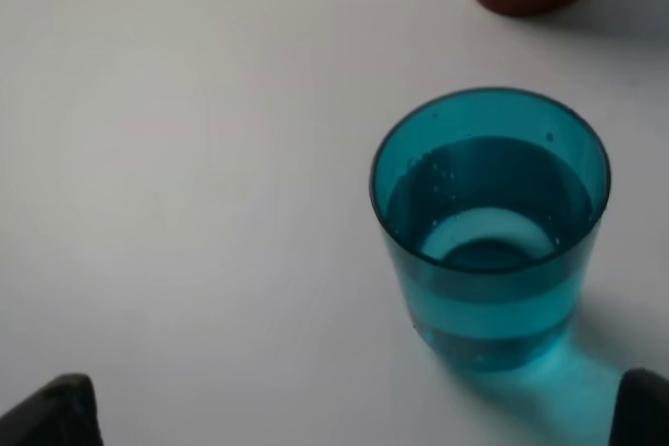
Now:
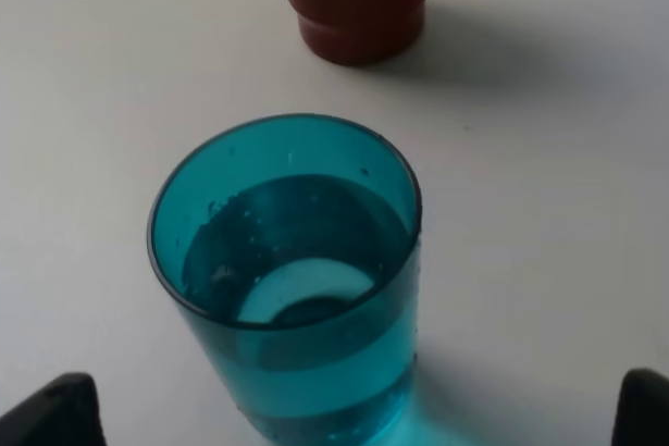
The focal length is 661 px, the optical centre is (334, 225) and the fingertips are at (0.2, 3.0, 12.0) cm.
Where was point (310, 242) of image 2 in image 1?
[490, 193]
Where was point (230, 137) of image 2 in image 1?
[436, 105]
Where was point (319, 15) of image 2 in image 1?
out of view
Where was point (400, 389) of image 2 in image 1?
[561, 329]
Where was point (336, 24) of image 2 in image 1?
out of view
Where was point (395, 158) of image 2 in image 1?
[589, 134]
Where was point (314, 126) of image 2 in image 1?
[510, 99]
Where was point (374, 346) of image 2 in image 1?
[546, 295]
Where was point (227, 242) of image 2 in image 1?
[418, 189]
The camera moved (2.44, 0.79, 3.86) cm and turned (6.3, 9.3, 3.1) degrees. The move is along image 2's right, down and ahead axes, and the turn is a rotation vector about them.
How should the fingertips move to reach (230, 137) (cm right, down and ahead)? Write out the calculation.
In image 1: (436, 105)
Lens distortion: small
Corrected for the turn = (436, 105) rotated by (-6.3, -9.3, -3.1) degrees = (323, 178)
Parallax in x = 323 - 230 = 93 px
Pixels from centre = 323 - 334 = -11 px
Depth = (focal length · move right - pixels from centre · move ahead) / parallax = (661 · 2.44 - (-11) · 3.86) / 93 = (1612.84 - (-42.46)) / 93 = 1655.3 / 93 = 17.8 cm
Right of the camera = (x - centre x) · depth / focal length = (230 - 334) · 17.8 / 661 = -2.8 cm
Down from the camera = (y - centre y) · depth / focal length = (137 - 225) · 17.8 / 661 = -2.4 cm
From the fingertips = (right, down, depth) - fingertips = (-2.8, -2.4, 17.8) - (0.2, 3.0, 12.0) = (-3.0, -5.4, 5.8) cm
Is that point where the fingertips would close? no
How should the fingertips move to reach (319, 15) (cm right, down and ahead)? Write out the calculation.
In image 1: out of view, so can't triangulate
Estimated depth ≈ 33.2 cm
Right of the camera = (x - centre x) · depth / focal length = (319 - 334) · 33.2 / 661 = -0.8 cm
Down from the camera = (y - centre y) · depth / focal length = (15 - 225) · 33.2 / 661 = -10.5 cm
From the fingertips = (right, down, depth) - fingertips = (-0.8, -10.5, 33.2) - (0.2, 3.0, 12.0) = (-1.0, -13.5, 21.2) cm
Is that point where the fingertips would close? no
